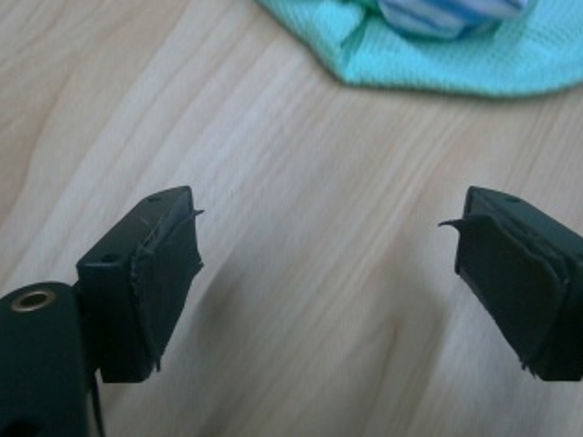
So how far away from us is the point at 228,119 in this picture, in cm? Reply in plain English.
Close to 13.5 cm.
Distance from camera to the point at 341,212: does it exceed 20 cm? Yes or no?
no
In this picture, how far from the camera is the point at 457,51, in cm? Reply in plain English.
14.3 cm.
